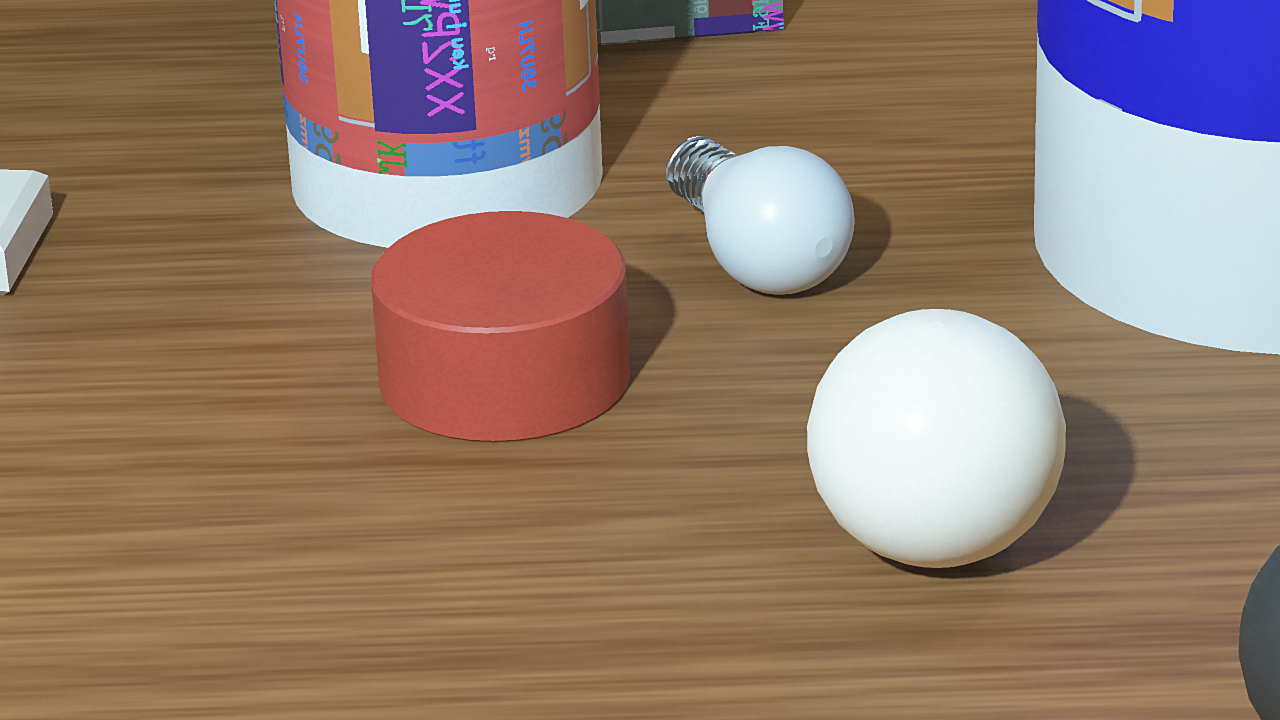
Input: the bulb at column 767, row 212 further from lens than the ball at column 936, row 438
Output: Yes
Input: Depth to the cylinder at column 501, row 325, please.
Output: 614 mm
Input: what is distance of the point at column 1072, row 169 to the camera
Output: 650 mm
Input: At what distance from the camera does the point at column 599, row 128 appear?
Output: 702 mm
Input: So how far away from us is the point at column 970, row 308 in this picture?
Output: 658 mm
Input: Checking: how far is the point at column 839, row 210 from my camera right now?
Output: 653 mm
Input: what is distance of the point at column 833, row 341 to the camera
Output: 650 mm
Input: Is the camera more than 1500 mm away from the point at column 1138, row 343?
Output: No
